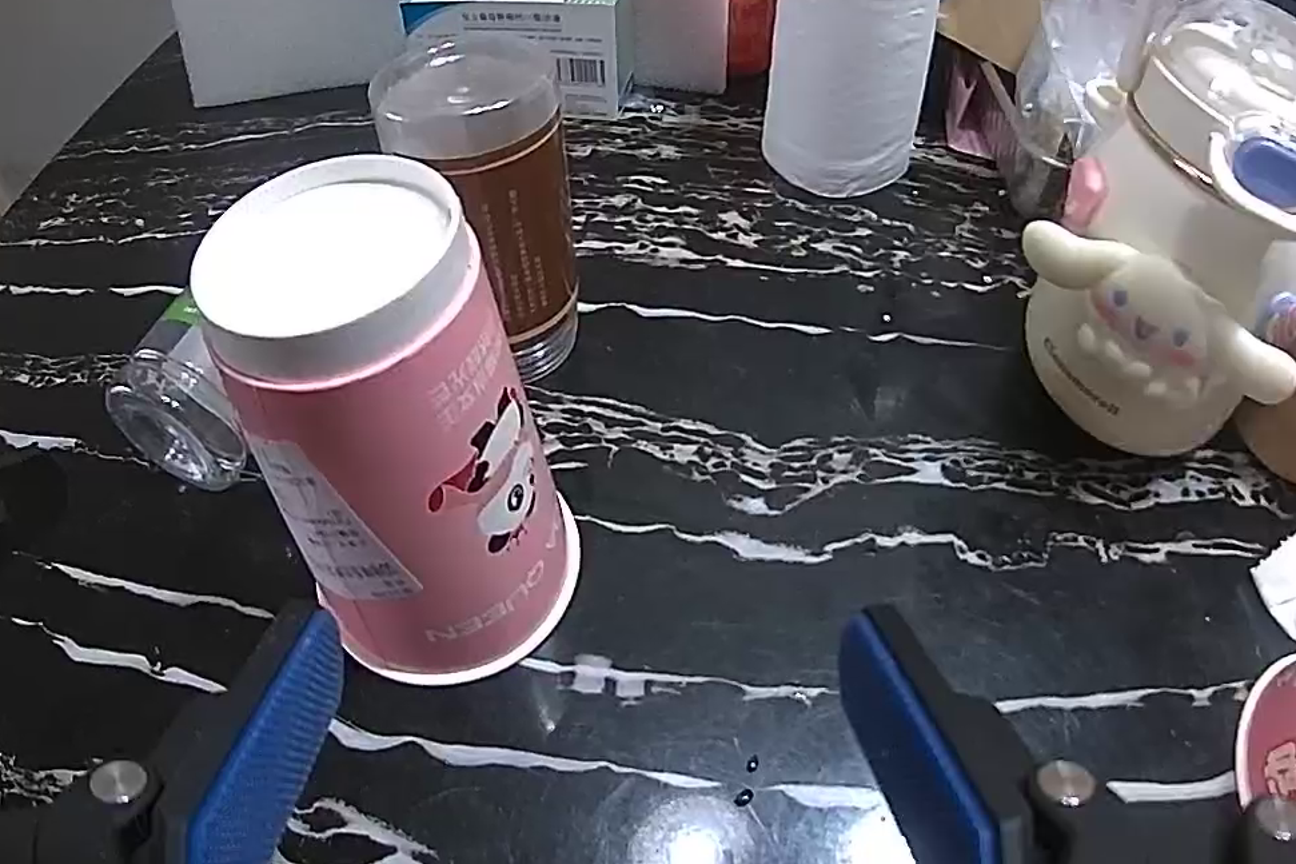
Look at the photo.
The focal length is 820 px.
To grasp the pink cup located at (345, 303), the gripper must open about 0.06 m.
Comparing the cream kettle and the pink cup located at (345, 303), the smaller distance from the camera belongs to the pink cup.
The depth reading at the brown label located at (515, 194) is 0.25 m.
